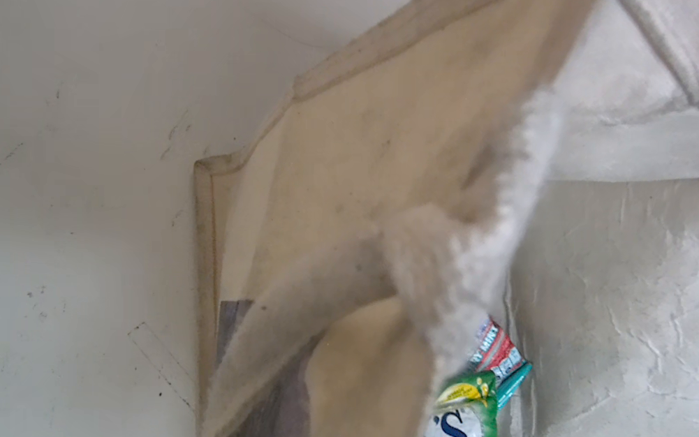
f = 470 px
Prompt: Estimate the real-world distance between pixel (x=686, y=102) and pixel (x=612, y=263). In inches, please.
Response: 5.4 in.

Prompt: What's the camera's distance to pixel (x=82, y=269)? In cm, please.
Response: 28.5 cm.

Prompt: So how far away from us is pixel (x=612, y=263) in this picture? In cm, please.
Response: 25.0 cm.

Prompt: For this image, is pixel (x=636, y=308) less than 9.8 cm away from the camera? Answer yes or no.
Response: No.

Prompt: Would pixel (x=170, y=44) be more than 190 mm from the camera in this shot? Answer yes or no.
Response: Yes.

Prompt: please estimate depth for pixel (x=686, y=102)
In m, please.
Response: 0.134 m.

